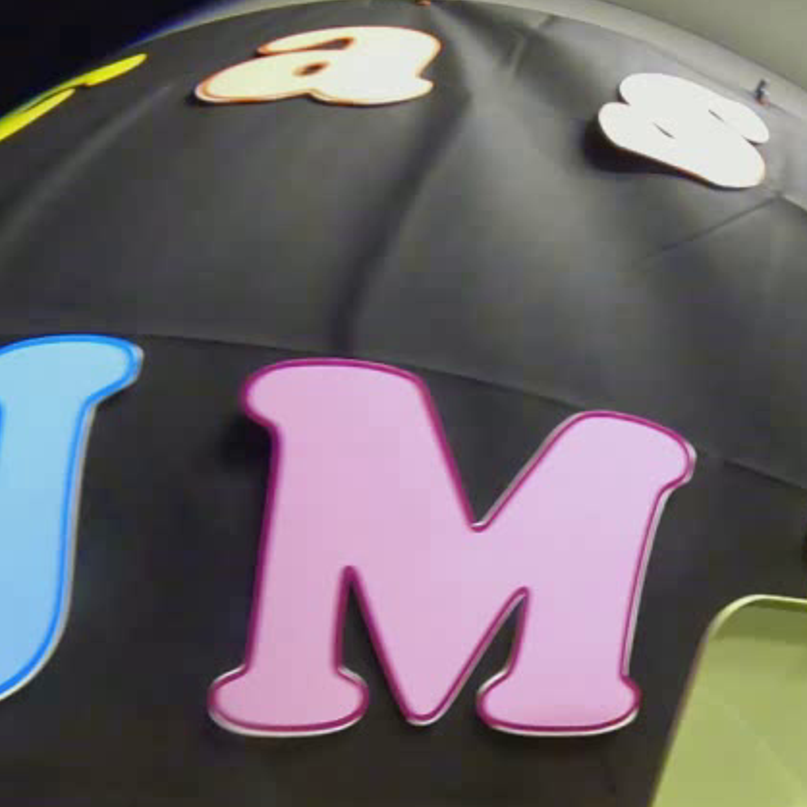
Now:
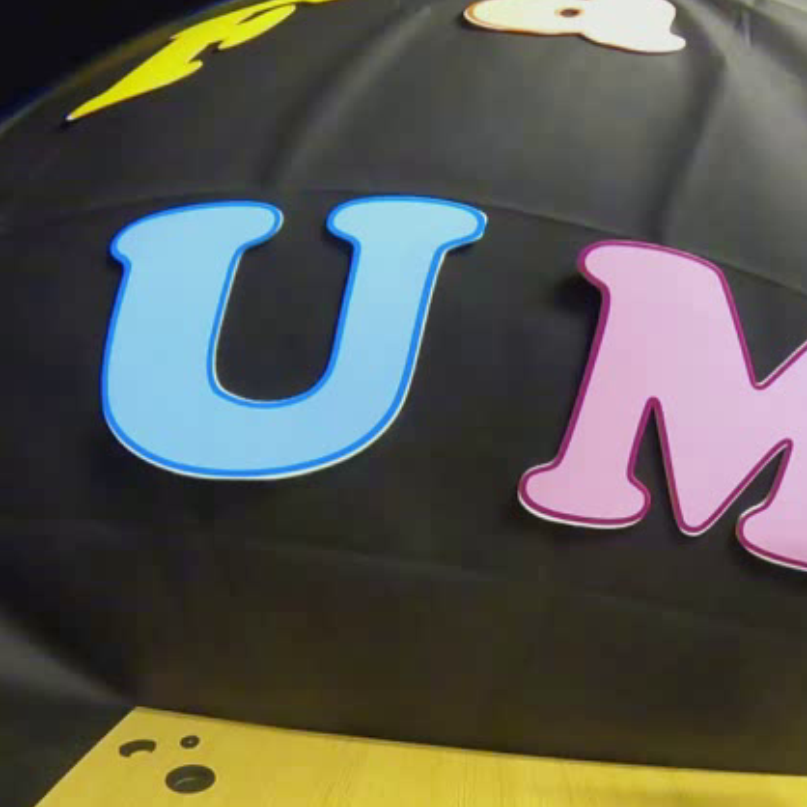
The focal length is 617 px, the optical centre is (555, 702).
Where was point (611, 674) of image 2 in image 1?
out of view
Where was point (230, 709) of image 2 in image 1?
out of view
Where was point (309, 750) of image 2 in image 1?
out of view
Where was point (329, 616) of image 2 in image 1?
out of view
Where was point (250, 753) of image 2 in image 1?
out of view
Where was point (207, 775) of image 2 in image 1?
out of view
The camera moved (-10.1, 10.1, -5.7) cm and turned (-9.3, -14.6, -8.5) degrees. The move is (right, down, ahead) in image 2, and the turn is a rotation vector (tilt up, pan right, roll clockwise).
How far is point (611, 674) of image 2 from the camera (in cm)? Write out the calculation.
Match in image 1: out of view, so can't triangulate
Depth by eye: about 62.6 cm
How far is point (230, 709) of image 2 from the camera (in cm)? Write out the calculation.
Match in image 1: out of view, so can't triangulate
Depth by eye: about 61.6 cm
